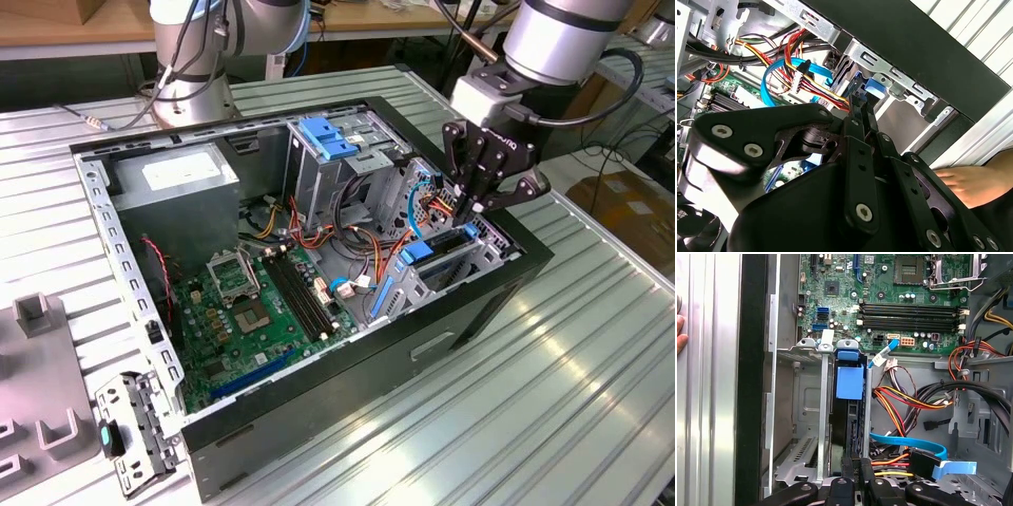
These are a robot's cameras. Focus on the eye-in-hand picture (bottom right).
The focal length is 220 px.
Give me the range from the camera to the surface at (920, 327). about 308 mm
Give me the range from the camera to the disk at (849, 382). about 176 mm
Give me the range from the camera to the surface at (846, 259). about 313 mm
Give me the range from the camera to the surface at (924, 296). about 312 mm
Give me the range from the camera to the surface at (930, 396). about 283 mm
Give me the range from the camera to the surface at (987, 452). about 250 mm
